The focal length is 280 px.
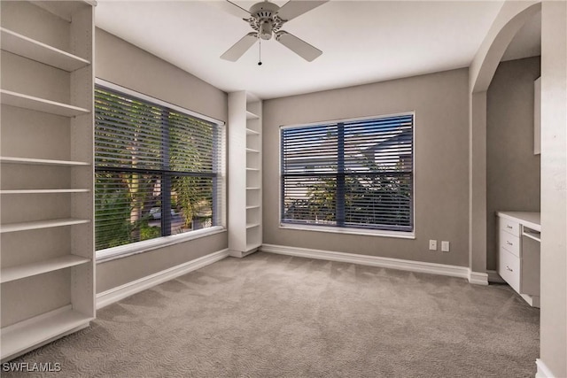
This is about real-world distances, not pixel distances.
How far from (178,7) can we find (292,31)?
3.33 feet

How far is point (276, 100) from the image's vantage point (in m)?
4.73

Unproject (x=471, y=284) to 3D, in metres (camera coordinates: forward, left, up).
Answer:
(3.29, -2.18, -1.11)

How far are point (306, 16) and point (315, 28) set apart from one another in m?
0.21

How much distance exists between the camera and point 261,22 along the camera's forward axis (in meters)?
2.04

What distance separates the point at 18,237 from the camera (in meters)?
2.07

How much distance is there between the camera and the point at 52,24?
2.24 meters

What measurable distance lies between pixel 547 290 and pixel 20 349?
3.18m

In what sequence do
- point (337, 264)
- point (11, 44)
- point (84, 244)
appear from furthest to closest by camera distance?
point (337, 264) → point (84, 244) → point (11, 44)

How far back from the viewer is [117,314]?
250 cm

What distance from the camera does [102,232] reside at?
2.79 metres

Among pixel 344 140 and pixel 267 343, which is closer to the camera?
pixel 267 343

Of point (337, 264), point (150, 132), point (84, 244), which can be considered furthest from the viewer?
point (337, 264)

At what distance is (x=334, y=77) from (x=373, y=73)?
0.50 meters

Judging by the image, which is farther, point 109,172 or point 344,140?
point 344,140

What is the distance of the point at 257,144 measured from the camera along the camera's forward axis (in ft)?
15.6

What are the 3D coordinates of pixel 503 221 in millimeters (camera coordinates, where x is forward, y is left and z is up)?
(3164, -2446, -364)

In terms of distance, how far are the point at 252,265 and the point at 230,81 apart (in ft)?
8.55

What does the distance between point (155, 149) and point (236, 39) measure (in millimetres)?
1518

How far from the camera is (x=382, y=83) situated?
13.1ft

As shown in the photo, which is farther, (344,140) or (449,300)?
(344,140)

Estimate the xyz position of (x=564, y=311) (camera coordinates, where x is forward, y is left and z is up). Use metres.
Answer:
(1.41, -1.39, -0.61)

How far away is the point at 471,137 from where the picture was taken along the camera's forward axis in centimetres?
337
